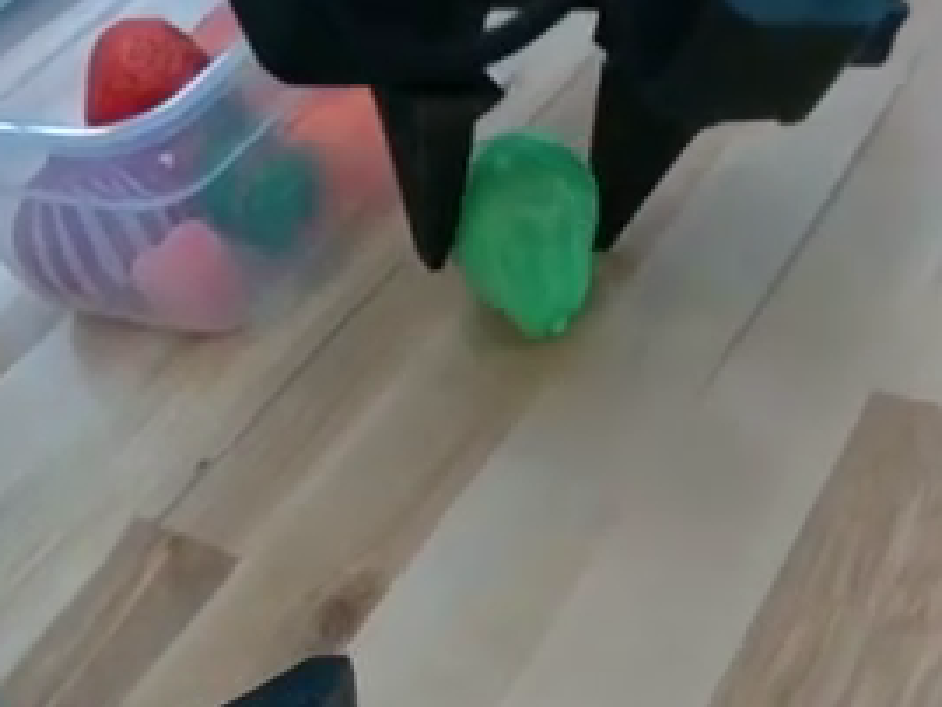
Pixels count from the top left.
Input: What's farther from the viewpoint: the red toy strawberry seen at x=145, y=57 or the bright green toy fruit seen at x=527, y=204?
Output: the red toy strawberry
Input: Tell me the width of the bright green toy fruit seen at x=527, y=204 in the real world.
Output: 3.9cm
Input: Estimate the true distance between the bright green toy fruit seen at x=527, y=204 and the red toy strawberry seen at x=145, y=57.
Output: 15.2cm
